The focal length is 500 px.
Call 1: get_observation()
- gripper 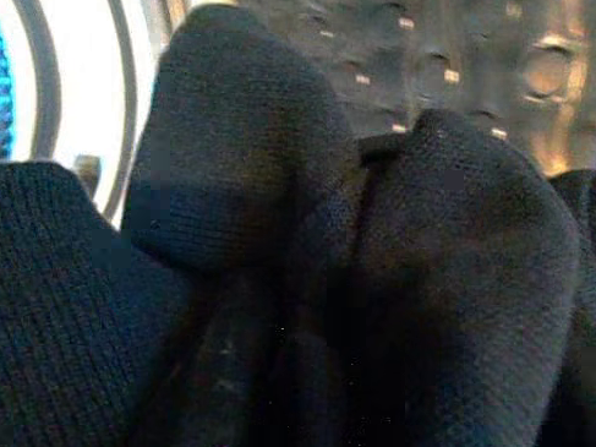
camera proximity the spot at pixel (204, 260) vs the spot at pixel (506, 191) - The spot at pixel (506, 191)
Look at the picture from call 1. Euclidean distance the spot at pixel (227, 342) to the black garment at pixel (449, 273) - 3.1cm
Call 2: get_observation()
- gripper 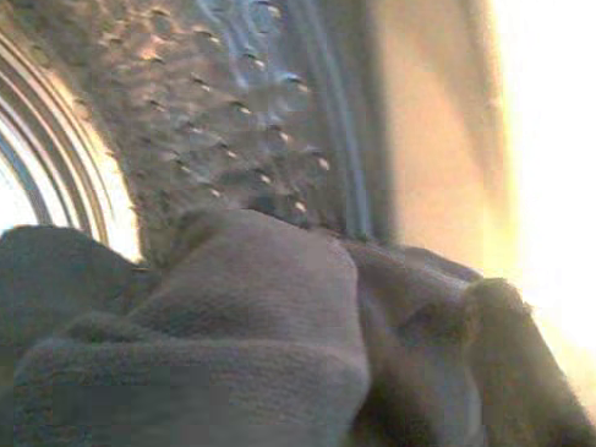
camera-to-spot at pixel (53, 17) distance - 40.6cm
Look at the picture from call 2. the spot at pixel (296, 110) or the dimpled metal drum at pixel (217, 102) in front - The spot at pixel (296, 110)
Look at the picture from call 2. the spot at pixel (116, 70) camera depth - 41.6cm
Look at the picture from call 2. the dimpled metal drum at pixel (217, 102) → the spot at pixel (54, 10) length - 16.0cm
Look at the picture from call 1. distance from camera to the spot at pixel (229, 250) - 9.0cm
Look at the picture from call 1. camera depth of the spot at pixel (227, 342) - 6.8cm
